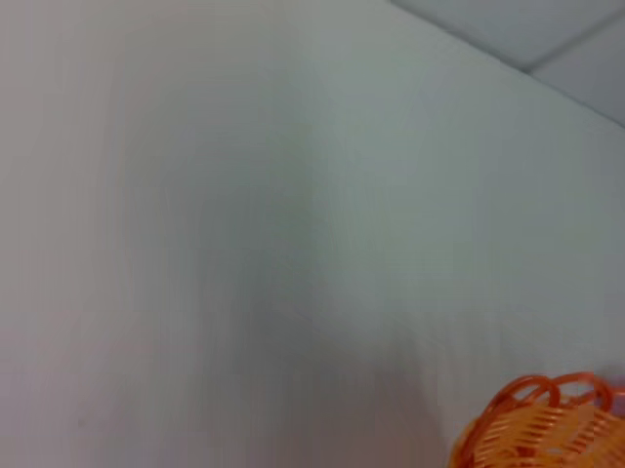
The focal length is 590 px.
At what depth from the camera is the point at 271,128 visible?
0.280 m

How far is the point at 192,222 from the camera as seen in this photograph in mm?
235

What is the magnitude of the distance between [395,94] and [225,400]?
21.4 centimetres

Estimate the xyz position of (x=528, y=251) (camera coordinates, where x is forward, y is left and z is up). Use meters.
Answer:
(0.396, -0.147, -0.009)

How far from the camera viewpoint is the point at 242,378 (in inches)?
8.92

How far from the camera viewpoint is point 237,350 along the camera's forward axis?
0.229 m

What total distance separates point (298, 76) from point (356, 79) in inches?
1.79

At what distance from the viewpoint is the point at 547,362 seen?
0.367 meters

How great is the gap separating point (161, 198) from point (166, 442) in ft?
0.292

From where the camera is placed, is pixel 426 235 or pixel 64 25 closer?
pixel 64 25

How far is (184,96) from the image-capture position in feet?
0.829

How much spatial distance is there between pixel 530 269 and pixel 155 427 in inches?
10.88

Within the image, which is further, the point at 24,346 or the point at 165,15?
the point at 165,15

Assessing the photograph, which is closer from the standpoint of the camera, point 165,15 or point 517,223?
point 165,15

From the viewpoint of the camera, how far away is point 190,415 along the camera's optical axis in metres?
0.209

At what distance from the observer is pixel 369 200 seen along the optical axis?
0.308 m

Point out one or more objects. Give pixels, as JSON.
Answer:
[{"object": "basket", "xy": [546, 429]}]

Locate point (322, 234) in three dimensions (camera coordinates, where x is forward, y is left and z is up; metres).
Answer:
(0.279, -0.008, 0.001)
